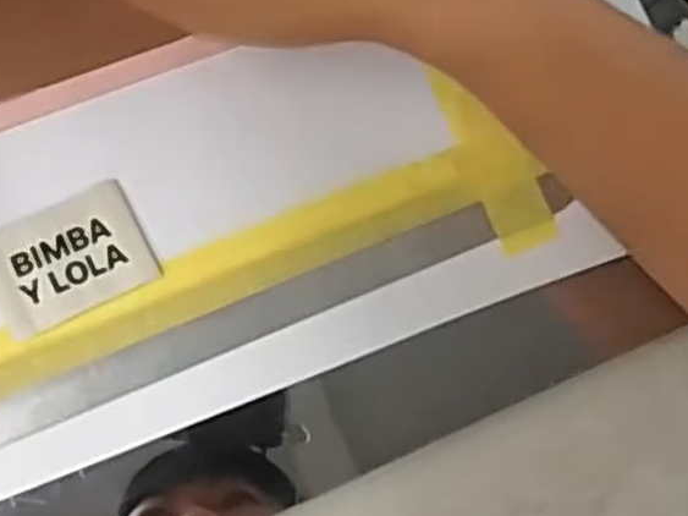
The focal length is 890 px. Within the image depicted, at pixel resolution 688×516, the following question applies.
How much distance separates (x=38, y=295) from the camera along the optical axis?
318 millimetres

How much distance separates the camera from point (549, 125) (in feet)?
1.017

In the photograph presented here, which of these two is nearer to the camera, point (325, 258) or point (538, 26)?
point (538, 26)

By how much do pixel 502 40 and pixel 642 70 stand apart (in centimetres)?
4.7

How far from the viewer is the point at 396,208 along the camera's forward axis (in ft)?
1.141

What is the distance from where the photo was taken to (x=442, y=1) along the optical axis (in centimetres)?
28.9

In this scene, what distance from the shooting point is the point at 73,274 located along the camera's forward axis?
0.322m

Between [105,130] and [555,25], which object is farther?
[105,130]

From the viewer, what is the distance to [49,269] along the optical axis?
1.051 ft

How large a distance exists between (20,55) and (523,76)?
187mm

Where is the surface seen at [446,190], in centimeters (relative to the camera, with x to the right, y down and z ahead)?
(3.9, -2.7, 35.2)

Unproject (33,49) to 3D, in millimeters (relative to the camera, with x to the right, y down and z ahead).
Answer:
(-120, -81, 332)

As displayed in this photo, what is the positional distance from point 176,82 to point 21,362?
0.121 metres

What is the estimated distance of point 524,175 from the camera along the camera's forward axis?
0.358 metres

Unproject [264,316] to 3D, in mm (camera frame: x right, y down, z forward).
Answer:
(-30, 22, 334)

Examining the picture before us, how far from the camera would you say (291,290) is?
336 millimetres

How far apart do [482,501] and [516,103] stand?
0.156 metres

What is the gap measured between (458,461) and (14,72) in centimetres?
23.0

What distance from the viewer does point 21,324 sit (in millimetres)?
317

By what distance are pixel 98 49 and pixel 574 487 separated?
9.94 inches
